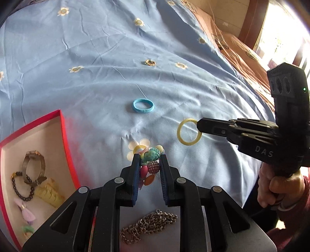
In camera coordinates, the surface at 103,81 has a depth of 247 mm.
Measured from the camera, the red jewelry box at 51,139 is 162 mm away.
Going straight from the red jewelry box at 51,139 to the surface at 136,132 covers 159 mm.
The distance between the lens and the surface at 179,154 is 179 mm.
Looking through the camera, the surface at 197,54 is about 462 mm away.
The distance from the camera to the surface at 136,132 is 197 mm.
